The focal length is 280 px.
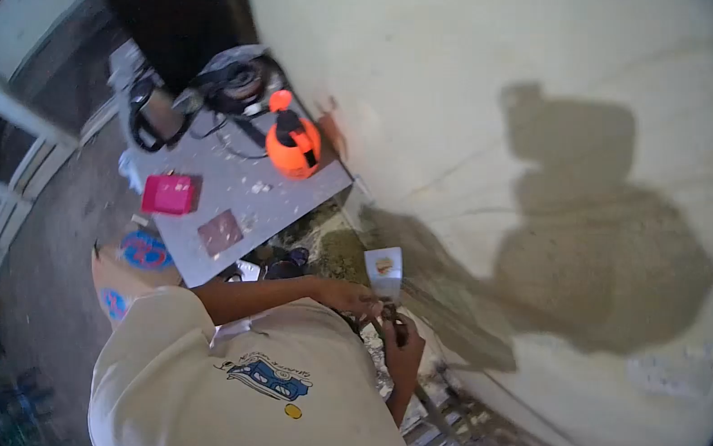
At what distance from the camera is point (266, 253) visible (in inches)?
50.86

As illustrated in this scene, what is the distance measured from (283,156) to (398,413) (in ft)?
1.999

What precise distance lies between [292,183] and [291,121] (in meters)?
0.289

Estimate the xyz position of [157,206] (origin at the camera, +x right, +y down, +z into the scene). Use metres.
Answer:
(-0.634, -0.045, 0.719)

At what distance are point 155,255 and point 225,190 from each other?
37.4 cm

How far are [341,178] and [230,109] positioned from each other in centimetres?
43.0

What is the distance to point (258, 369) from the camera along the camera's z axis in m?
0.203

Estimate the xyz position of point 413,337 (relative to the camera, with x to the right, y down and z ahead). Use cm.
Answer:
(9.4, 19.1, 42.9)

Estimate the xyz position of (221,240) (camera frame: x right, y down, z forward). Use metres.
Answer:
(-0.396, 0.056, 0.745)

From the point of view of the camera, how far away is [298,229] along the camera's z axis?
55.27 inches

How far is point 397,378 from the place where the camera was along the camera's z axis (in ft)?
1.367

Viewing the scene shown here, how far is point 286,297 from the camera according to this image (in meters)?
0.414

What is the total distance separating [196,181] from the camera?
730mm

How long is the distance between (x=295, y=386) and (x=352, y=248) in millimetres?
1217

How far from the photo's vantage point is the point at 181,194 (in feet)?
2.356

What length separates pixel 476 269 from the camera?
0.457 m

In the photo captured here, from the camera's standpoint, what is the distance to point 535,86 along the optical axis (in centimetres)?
17.2
